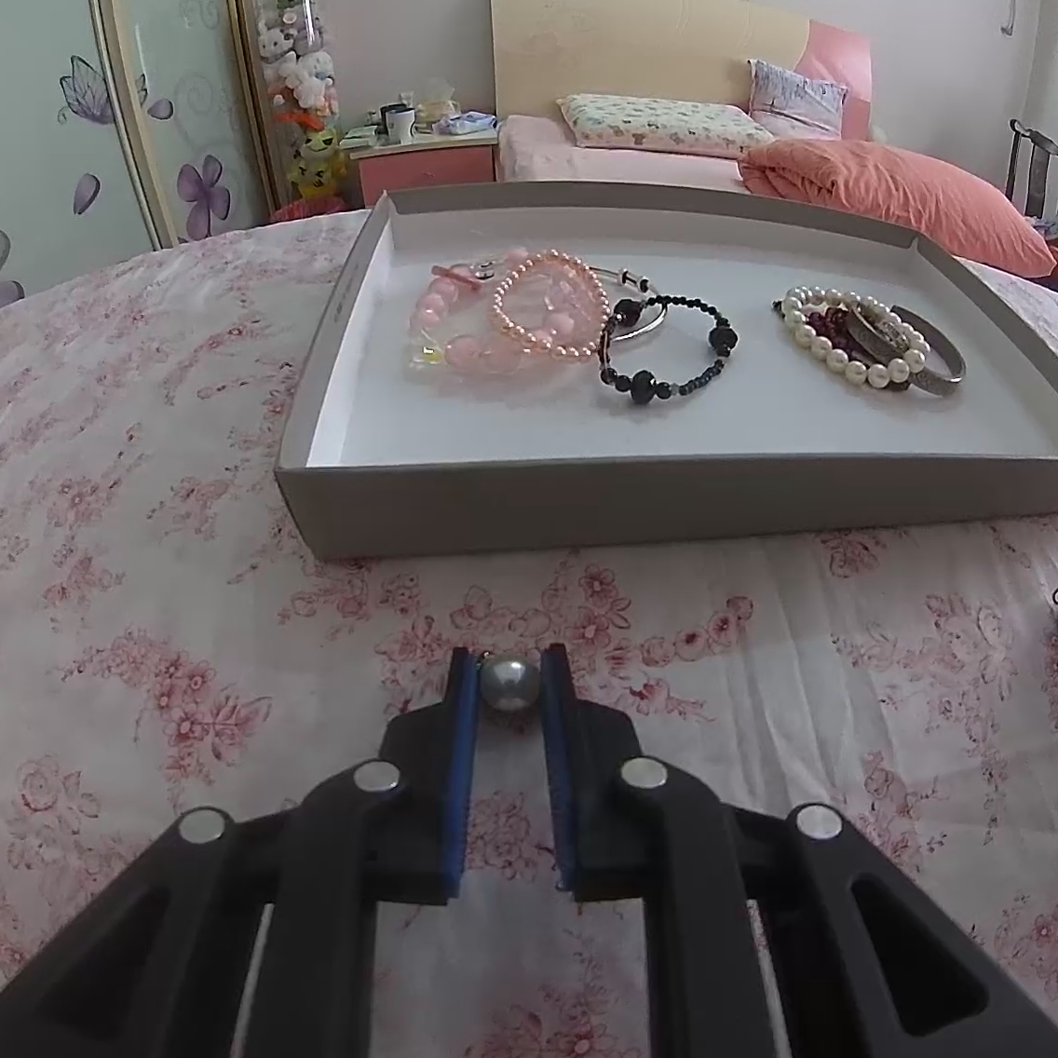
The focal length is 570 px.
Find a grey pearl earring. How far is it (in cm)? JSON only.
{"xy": [508, 688], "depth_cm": 11.6}
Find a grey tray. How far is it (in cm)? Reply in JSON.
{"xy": [699, 491], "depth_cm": 12.9}
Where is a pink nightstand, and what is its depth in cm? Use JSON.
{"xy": [420, 165], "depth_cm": 151.2}
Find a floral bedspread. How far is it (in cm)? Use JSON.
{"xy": [47, 575], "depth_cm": 14.6}
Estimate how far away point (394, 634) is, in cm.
13.4
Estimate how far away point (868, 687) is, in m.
0.119
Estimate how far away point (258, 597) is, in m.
0.141
